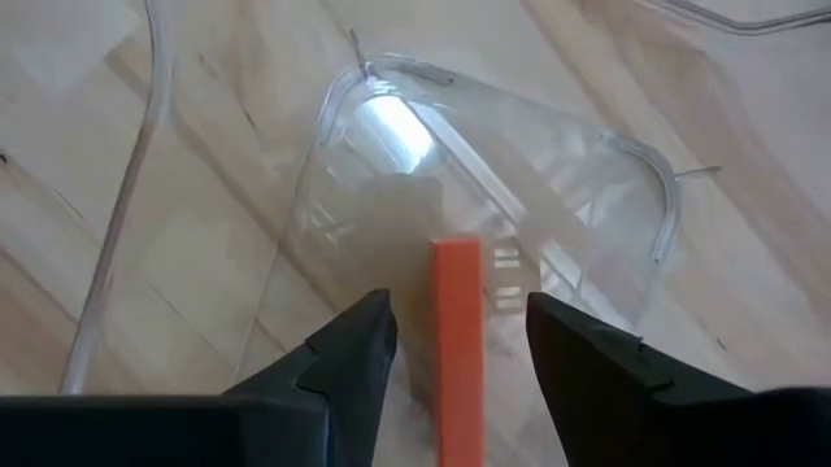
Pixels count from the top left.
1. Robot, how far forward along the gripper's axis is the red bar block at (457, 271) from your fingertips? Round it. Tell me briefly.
3 centimeters ahead.
